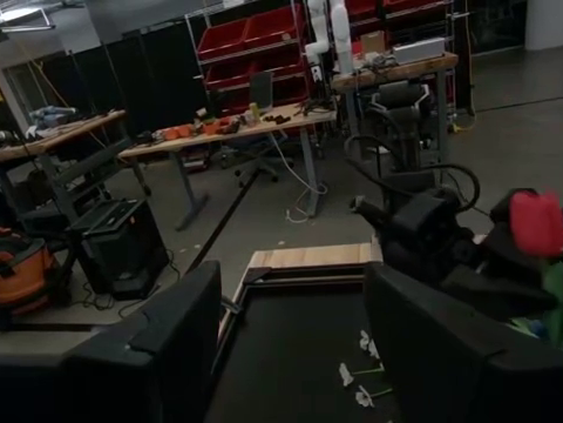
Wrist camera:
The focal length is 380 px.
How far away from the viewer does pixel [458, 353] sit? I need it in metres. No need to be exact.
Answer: 0.07 m
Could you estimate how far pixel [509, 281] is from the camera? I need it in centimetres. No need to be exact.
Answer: 33 cm
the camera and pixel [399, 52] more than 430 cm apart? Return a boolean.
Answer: false
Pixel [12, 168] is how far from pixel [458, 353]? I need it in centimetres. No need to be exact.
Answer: 424 cm
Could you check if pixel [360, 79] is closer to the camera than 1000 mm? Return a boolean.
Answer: false
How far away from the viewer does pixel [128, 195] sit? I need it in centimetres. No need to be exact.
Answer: 437 cm
